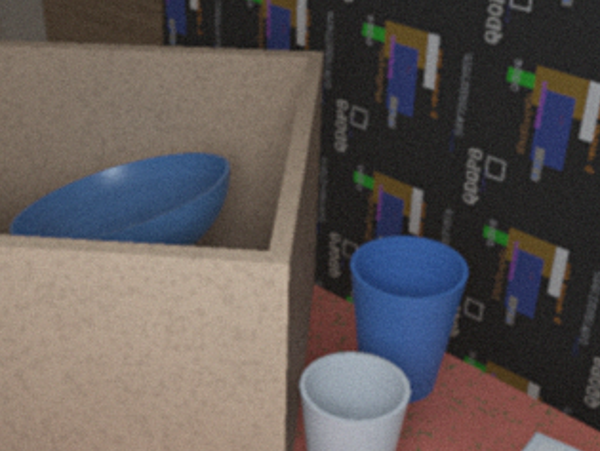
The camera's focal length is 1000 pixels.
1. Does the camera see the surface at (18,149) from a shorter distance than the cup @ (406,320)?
No
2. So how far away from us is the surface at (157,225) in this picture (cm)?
67.9 cm
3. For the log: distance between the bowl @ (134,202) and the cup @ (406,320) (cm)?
25.3 cm
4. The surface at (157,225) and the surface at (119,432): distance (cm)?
14.6 cm
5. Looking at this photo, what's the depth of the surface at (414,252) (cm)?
77.9 cm
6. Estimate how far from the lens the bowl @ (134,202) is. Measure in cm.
82.5 cm
